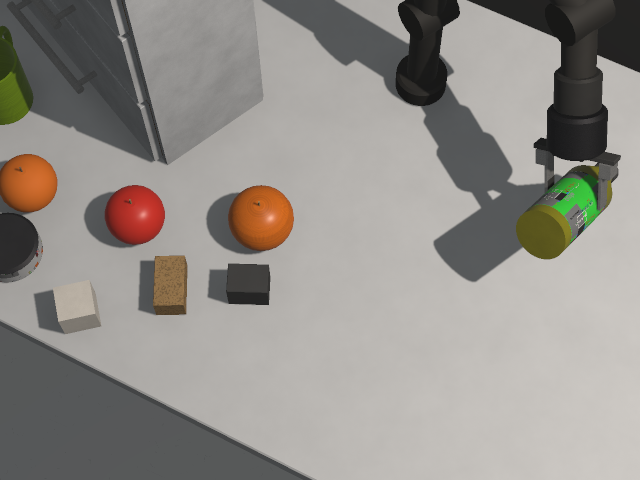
[request] What depth does the camera see the block at (77, 307) at? I need it in m.
[reply] Its depth is about 1.64 m.
[request] which is nearer, the point at (5, 340) or the bottle at (562, 213)
[reply] The closer one is the bottle at (562, 213).
[request] the depth at the box at (170, 285)? I need it in m.
[reply] Somewhere near 1.67 m.
[request] Tell me the distance from the camera to the point at (143, 224). I need it in m.
[reply] The depth is 1.67 m.
[request] distance camera the point at (3, 381)
I need it in m.
[reply] I'd estimate 2.41 m.
[request] So is the point at (29, 267) further from the camera than 0.9 m, would you say? Return a boolean.
[reply] True
[request] Compute the depth of the point at (309, 347) in camera coordinates. I need it in m.
[reply] Around 1.67 m.
[request] How far away does the point at (7, 190) sit from the point where this was shot? I need it in m.
[reply] 1.70 m, roughly.
